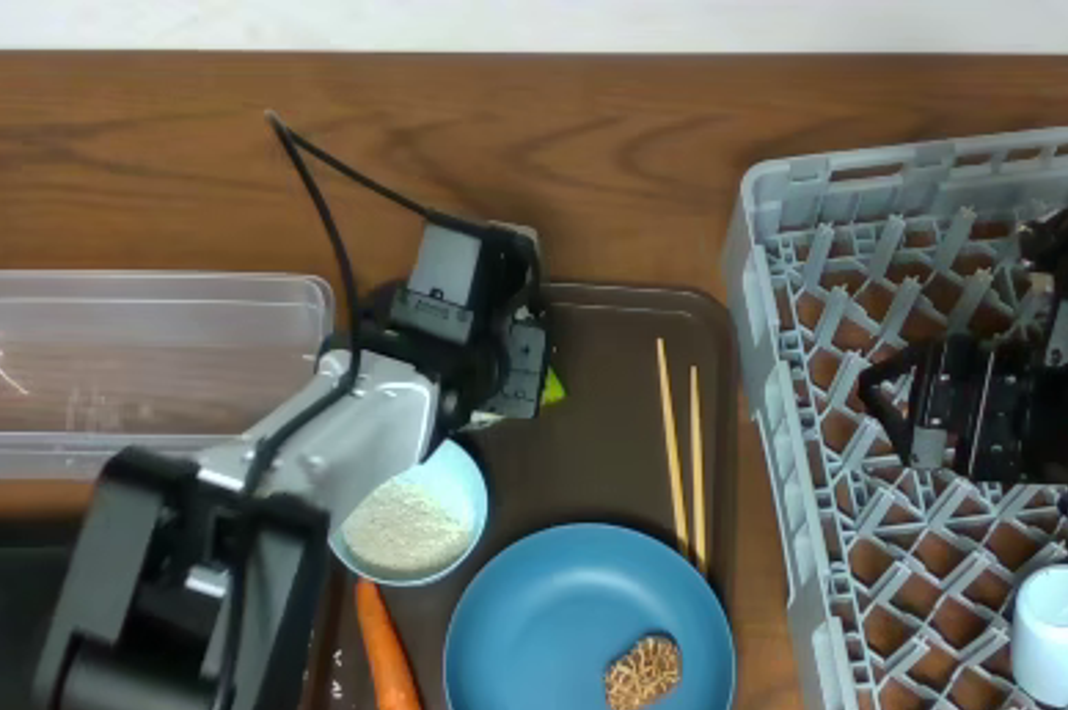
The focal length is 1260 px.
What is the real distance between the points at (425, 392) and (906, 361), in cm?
24.6
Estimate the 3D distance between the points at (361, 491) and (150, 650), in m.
0.150
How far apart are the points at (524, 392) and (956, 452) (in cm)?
34.3
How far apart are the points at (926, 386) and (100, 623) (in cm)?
38.4
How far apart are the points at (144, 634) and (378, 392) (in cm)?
18.2
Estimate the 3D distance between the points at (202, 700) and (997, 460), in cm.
37.3
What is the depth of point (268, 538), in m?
0.494
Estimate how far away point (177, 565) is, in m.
0.538
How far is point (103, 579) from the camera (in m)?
0.501
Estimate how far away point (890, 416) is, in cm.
64.0
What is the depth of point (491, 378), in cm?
80.9
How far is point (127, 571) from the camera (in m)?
0.500
